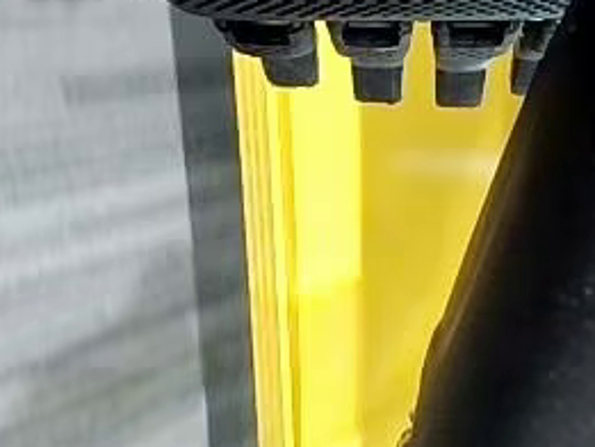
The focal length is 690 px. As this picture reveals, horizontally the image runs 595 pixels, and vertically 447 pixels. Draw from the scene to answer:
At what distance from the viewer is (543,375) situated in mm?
83

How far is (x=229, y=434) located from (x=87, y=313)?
0.27 m

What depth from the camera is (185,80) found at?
722 millimetres

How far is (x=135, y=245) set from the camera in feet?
2.46

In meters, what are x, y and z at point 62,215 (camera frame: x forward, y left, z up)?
(0.696, 0.210, 0.011)

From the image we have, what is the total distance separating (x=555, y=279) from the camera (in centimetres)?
7.7

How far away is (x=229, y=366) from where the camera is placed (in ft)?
2.89

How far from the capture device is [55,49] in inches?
25.25

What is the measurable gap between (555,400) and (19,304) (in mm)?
677

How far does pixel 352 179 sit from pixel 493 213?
0.55m

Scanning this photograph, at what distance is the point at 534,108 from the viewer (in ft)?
0.25

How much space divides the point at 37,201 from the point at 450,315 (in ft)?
2.07

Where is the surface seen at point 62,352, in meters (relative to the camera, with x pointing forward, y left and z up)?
(0.743, 0.218, -0.119)

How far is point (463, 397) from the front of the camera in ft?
0.31

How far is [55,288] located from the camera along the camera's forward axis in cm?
71.8

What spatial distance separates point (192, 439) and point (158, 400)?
8.0 centimetres

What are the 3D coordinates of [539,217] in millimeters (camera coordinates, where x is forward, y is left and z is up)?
(76, -28, 0)
